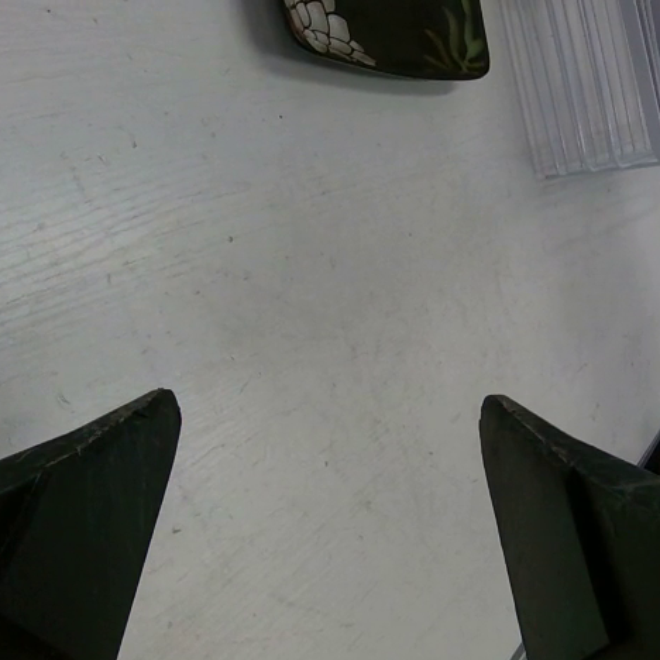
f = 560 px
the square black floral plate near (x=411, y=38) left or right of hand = right
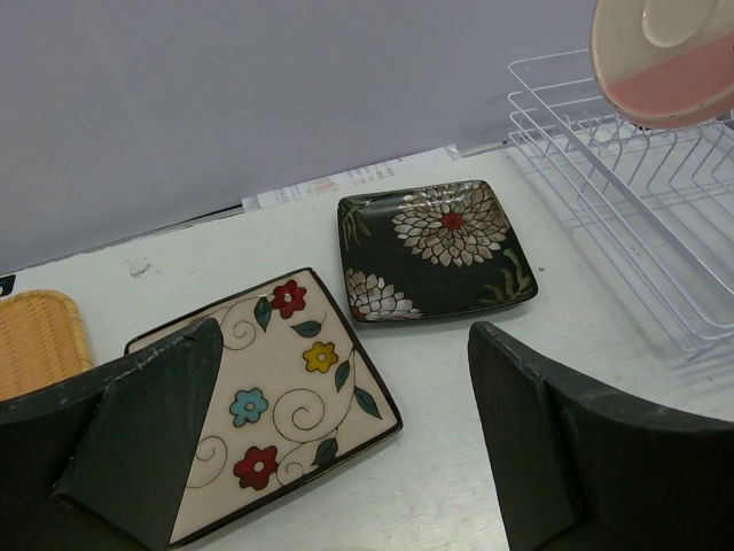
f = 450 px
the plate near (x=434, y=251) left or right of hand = right
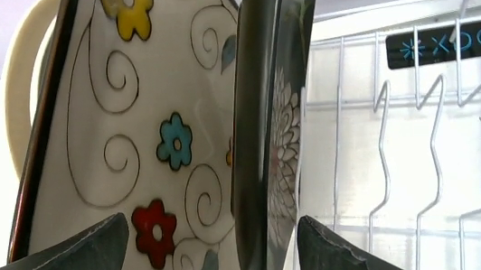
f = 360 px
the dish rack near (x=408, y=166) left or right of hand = right
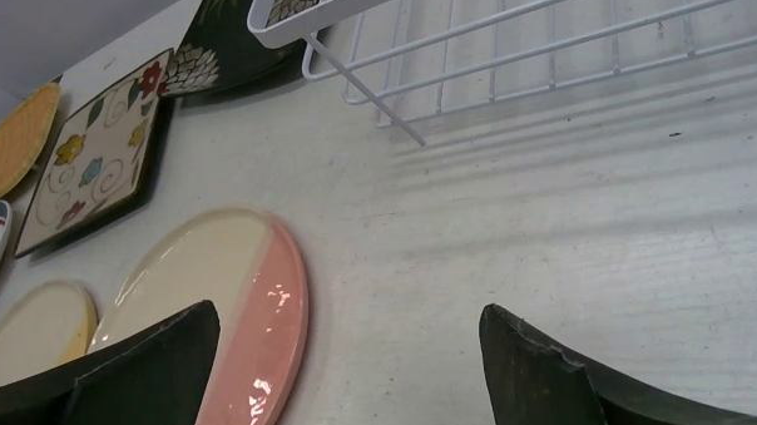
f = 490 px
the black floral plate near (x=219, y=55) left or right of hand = left
